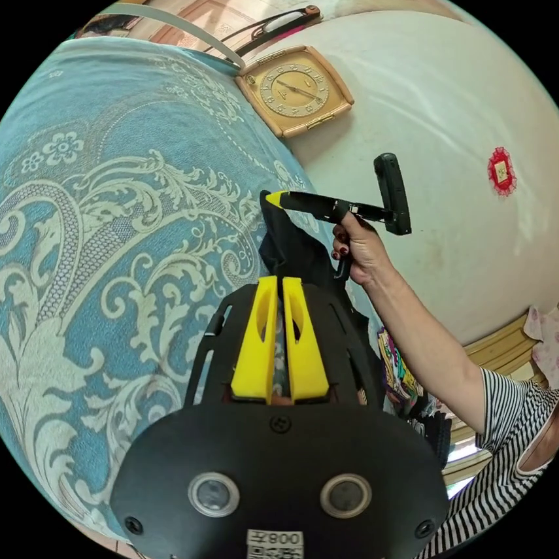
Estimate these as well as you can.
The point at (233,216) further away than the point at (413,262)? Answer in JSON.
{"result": false}
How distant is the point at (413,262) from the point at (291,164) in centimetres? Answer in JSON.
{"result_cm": 93.8}
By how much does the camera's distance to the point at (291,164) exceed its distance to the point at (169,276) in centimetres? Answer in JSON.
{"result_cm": 54.2}
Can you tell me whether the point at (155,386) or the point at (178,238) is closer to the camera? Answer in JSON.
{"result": "point at (155,386)"}
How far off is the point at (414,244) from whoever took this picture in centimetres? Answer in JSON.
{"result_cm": 92.4}
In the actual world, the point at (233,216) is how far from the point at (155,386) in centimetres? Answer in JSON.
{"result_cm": 22.3}
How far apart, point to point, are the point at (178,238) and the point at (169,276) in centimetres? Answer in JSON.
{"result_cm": 4.2}
